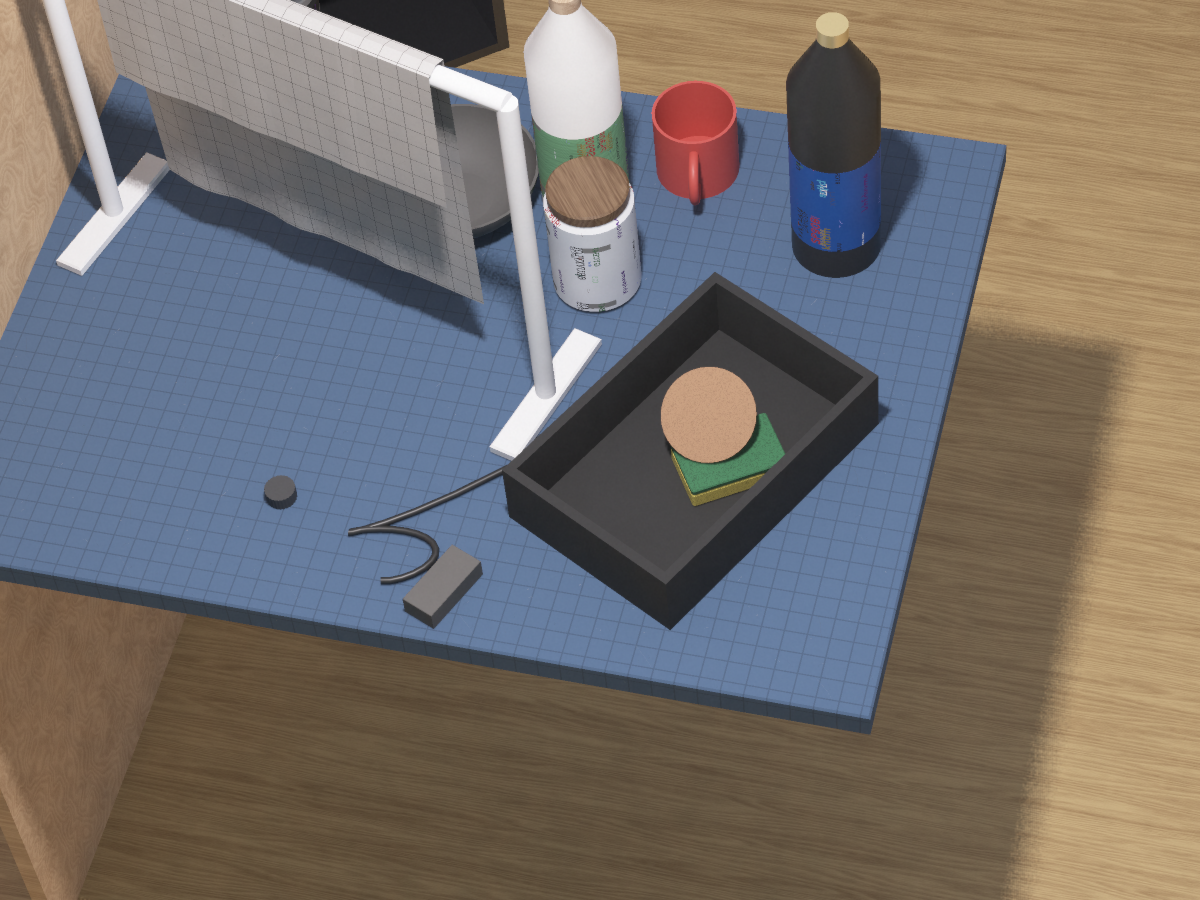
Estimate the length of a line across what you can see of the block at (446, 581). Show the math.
True size ≈ 7.9 cm
Opposite edges: (415, 617), (470, 555)
Apparent size = √((470 − 415)² + (617 − 555)²) = 83 px
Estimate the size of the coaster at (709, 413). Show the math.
True size ≈ 8.9 cm
Opposite edges: (709, 367), (709, 462)
Apparent size = 462 − 367 = 95 px
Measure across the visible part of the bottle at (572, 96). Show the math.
True size ≈ 8.5 cm
Opposite edges: (530, 102), (620, 91)
Apparent size = √((620 − 530)² + (102 − 91)²) = 91 px
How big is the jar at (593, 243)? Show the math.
True size ≈ 15.6 cm
Opposite edges: (583, 156), (602, 310)
Apparent size = √((602 − 583)² + (310 − 156)²) = 155 px
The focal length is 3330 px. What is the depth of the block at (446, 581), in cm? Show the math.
Distance from the camera = focal length × true size ÷ apparent size = 3330 × 7.9 ÷ 83 = 317.0 cm
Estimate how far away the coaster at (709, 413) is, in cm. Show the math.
Distance from the camera = focal length × true size ÷ apparent size = 3330 × 8.9 ÷ 95 = 312.0 cm
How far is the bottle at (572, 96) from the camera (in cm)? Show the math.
Distance from the camera = focal length × true size ÷ apparent size = 3330 × 8.5 ÷ 91 = 311.0 cm
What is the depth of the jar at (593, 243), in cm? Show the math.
Distance from the camera = focal length × true size ÷ apparent size = 3330 × 15.6 ÷ 155 = 335.1 cm
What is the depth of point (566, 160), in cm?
320.8
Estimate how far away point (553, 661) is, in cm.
301.8
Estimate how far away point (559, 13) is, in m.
3.085
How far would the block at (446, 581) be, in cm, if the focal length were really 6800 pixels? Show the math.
Distance from the camera = focal length × true size ÷ apparent size = 6800 × 7.9 ÷ 83 = 647.2 cm
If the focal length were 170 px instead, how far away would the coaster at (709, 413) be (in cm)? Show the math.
Distance from the camera = focal length × true size ÷ apparent size = 170 × 8.9 ÷ 95 = 15.9 cm
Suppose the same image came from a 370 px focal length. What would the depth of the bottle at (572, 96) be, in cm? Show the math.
Distance from the camera = focal length × true size ÷ apparent size = 370 × 8.5 ÷ 91 = 34.6 cm
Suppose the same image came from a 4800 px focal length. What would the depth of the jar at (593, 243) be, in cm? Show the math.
Distance from the camera = focal length × true size ÷ apparent size = 4800 × 15.6 ÷ 155 = 483.1 cm
